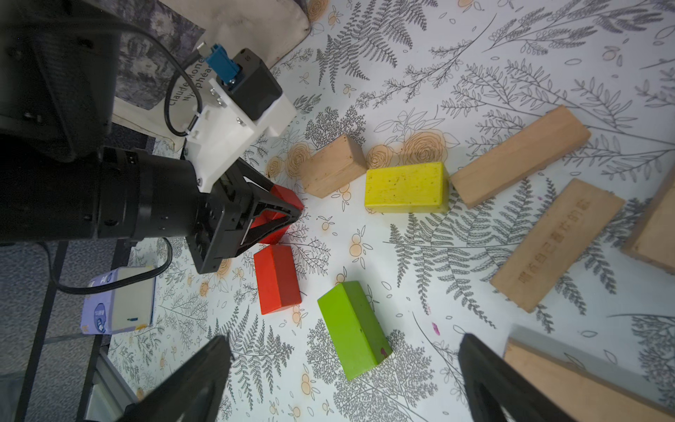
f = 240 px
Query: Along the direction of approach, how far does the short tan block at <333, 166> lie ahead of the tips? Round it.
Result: 15 centimeters
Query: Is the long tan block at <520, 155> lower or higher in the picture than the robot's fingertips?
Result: higher
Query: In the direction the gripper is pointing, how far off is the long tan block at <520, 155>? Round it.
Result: 9 centimeters
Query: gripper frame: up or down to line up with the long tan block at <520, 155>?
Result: up
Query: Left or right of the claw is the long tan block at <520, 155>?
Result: right
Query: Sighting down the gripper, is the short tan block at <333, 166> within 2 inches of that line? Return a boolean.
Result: true
